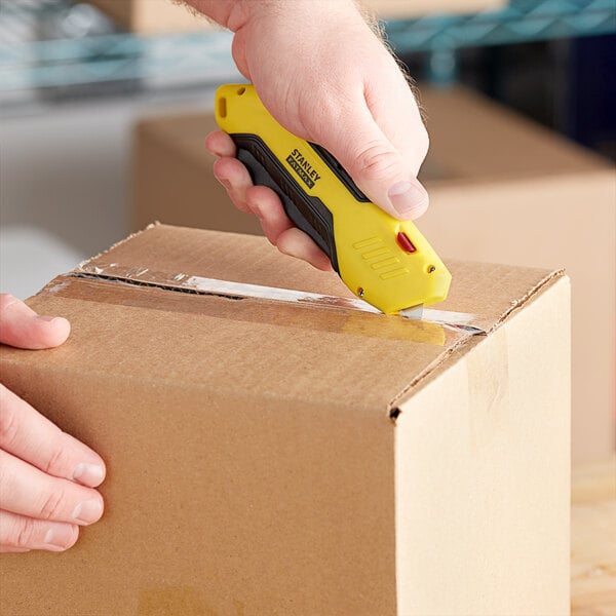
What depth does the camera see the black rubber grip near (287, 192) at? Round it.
The camera is 103 centimetres from the black rubber grip near (287, 192).
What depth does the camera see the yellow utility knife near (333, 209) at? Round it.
The camera is 99 centimetres from the yellow utility knife near (333, 209).
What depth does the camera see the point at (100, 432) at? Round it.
The camera is 92 centimetres from the point at (100, 432).
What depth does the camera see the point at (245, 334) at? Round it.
The camera is 95 centimetres from the point at (245, 334).
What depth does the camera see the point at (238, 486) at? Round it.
The camera is 89 centimetres from the point at (238, 486).
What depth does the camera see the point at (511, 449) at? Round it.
The camera is 95 centimetres from the point at (511, 449).
